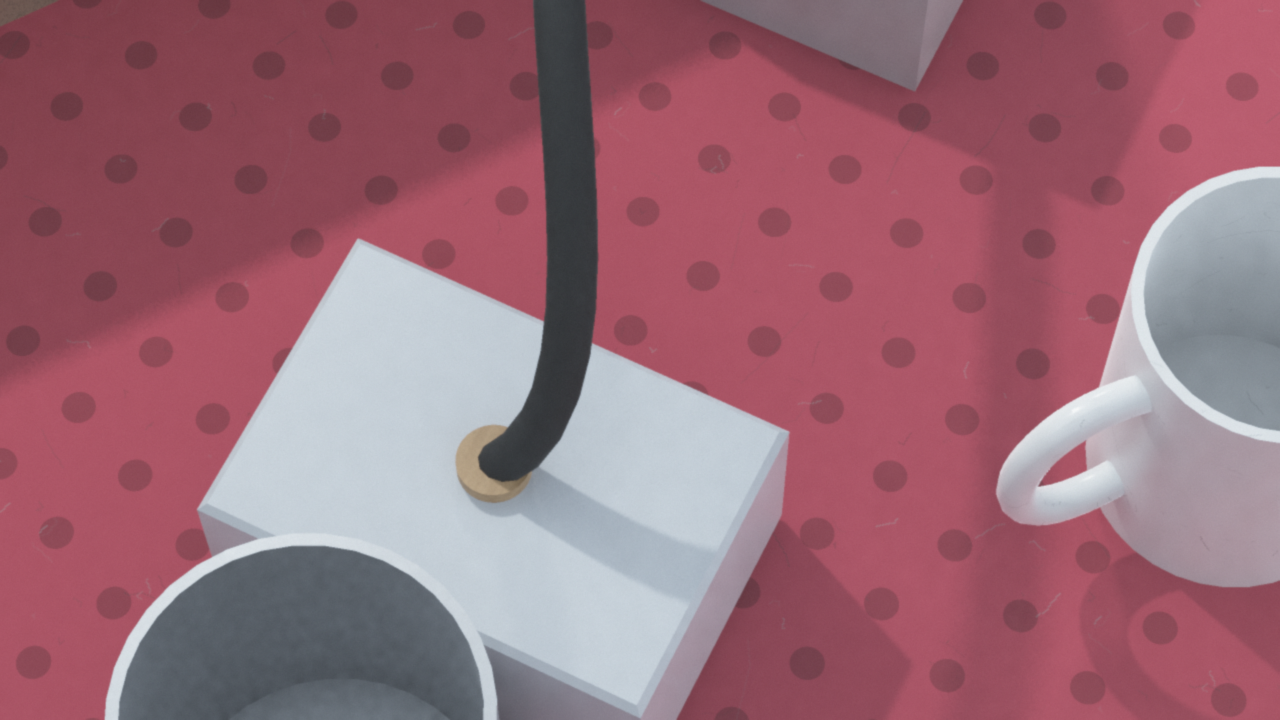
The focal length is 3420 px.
(1) Compute the depth of the mug at column 1160, row 435 in camera coordinates.
Solution: Seen from the camera, the mug at column 1160, row 435 lies at a depth of 84.7 cm.
(2) Say the depth of the spot at column 339, row 483.
Solution: The estimated depth of the spot at column 339, row 483 from the camera is 85.4 cm.
(3) distance camera the spot at column 1026, row 531
Solution: From the viewpoint of this photo, the spot at column 1026, row 531 is 91.2 cm away.
